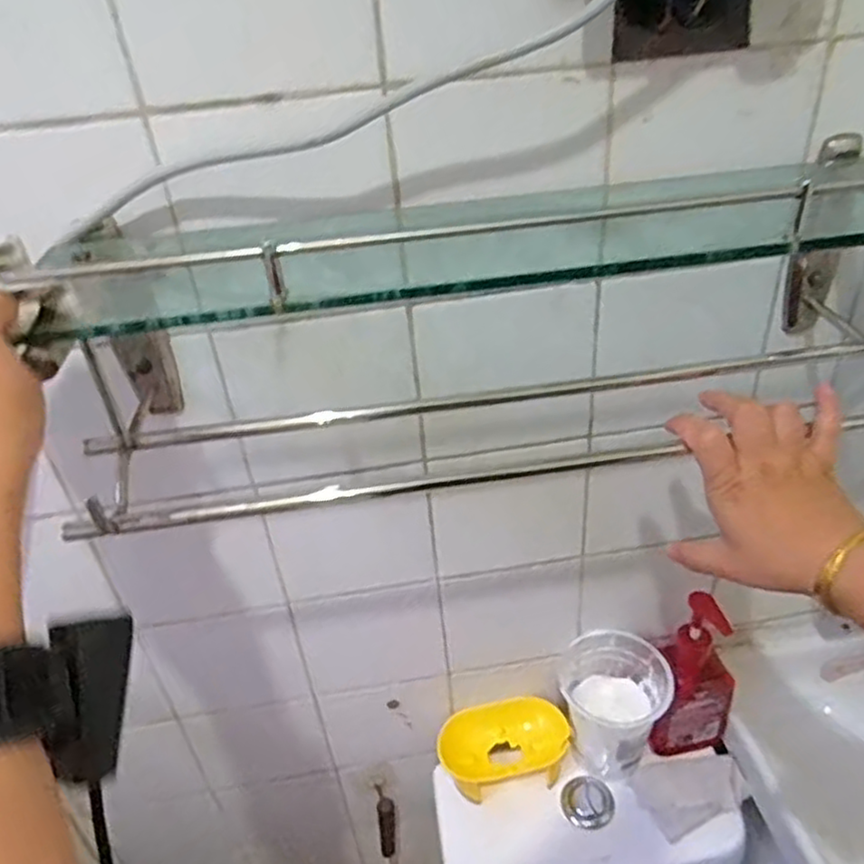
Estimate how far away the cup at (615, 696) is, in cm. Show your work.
Endpoints: (615, 629), (615, 779)
Actual size: about 17.2 cm
Size in the image = 779 - 629 = 150 px
Focal length: about 690 px
Depth = focal length * actual size / size in the image = 690 * 17.2 / 150 = 79.1 cm
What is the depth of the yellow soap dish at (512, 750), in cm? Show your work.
Endpoints: (436, 744), (571, 744)
Actual size: about 16.0 cm
Size in the image = 571 - 436 = 135 px
Depth = focal length * actual size / size in the image = 690 * 16.0 / 135 = 81.8 cm
